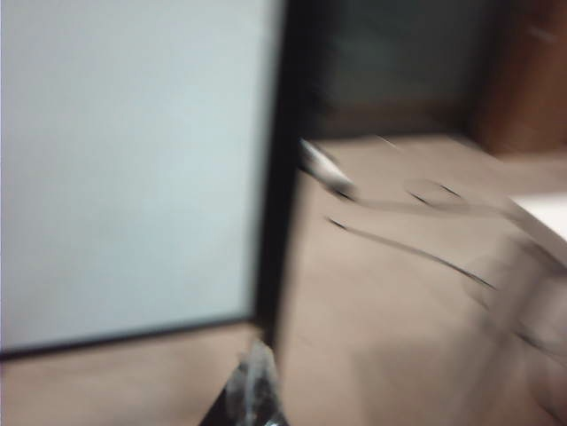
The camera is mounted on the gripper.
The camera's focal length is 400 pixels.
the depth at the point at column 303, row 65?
267 millimeters

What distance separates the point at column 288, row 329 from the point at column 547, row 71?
2098 millimeters

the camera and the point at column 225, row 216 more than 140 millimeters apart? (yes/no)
yes

